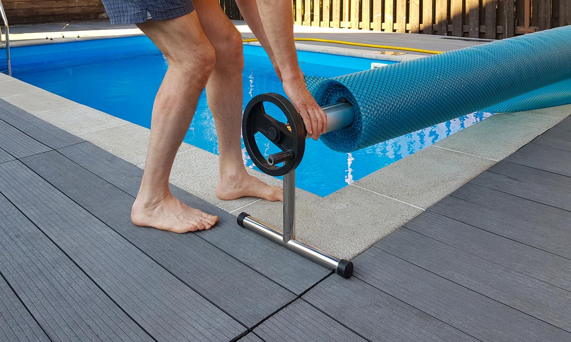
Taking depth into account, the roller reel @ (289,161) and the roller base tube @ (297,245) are 31 cm apart.
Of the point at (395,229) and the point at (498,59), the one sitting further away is the point at (498,59).
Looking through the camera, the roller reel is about 211 cm away.
